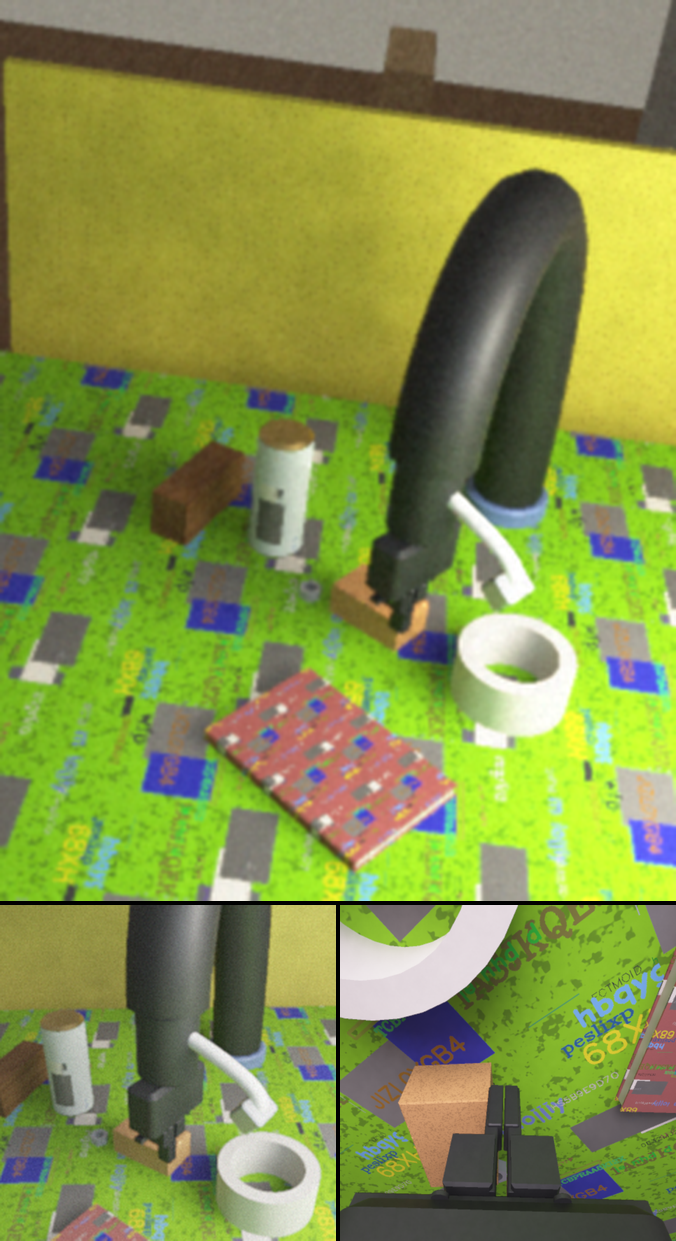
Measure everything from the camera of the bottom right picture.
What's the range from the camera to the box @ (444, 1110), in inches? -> 5 in
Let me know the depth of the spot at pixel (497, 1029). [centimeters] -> 15 cm
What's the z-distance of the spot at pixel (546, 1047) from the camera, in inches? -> 6 in
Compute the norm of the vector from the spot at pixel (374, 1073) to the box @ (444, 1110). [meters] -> 0.06 m
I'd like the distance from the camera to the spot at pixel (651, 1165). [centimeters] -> 23 cm
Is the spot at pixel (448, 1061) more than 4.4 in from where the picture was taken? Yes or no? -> yes
